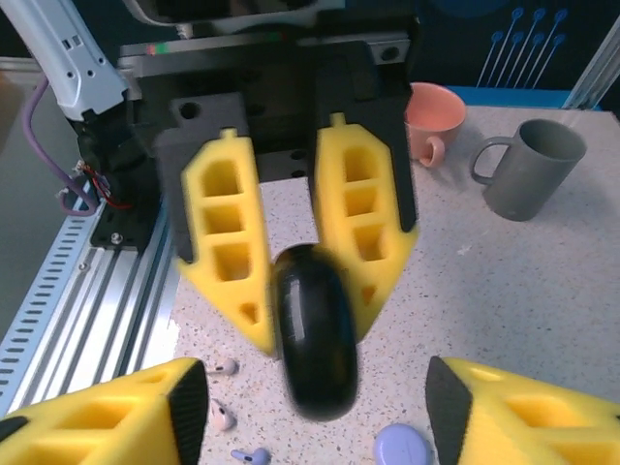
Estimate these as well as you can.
Operator: how far point (311, 329) from point (502, 133)
Give it in centimetres.
Robot: Approximately 67.5 cm.
Operator: Work out how far point (86, 94) is from point (232, 399). Give it in centimetres.
Robot: Approximately 34.4 cm.
Operator: Give me the depth of point (526, 379). Give it in centimetres.
Robot: Approximately 7.6 cm.
Operator: Give me the depth of point (138, 333). Give it in centimetres.
Robot: Approximately 41.6 cm.
Operator: How far from the camera would you say point (55, 335) is, in centimetres?
Robot: Approximately 41.0 cm.
Operator: What's the depth to point (502, 133), in centimetres?
Robot: Approximately 64.4 cm.
Operator: From where the camera is, is point (311, 329) the more distant one compared to point (232, 399)?
Robot: No.
Operator: How much distance separates the camera from point (86, 94), in centimetres?
Robot: Approximately 38.6 cm.
